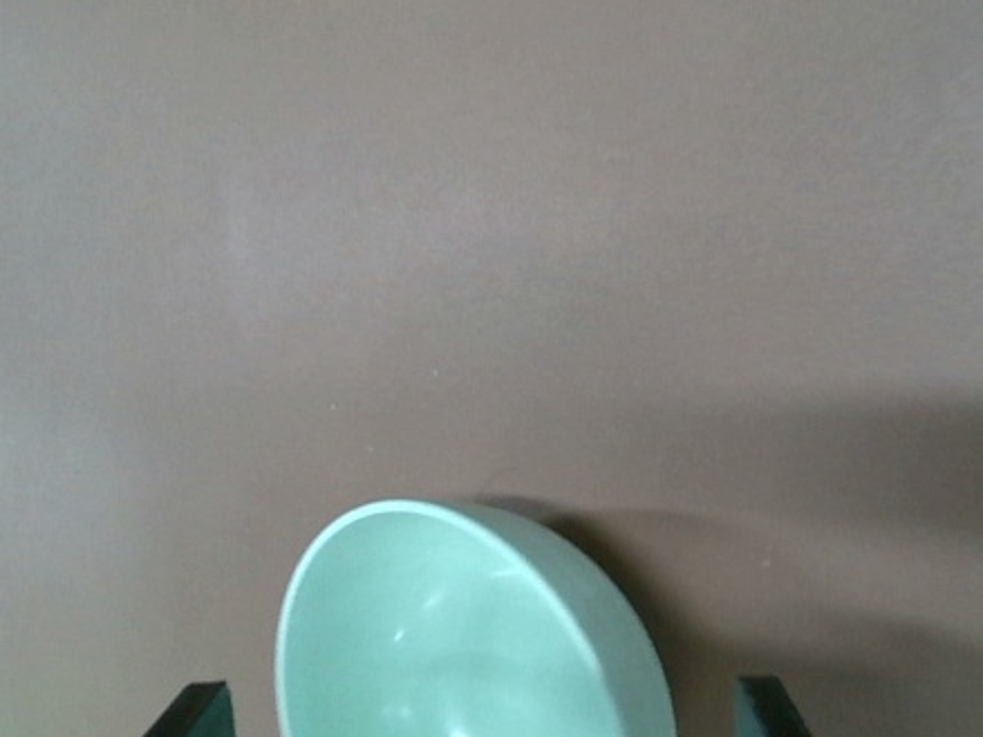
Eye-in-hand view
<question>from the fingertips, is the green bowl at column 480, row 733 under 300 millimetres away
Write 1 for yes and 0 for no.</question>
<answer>1</answer>
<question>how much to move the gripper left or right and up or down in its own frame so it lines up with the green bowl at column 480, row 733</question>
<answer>9 millimetres to the left, 71 millimetres down</answer>
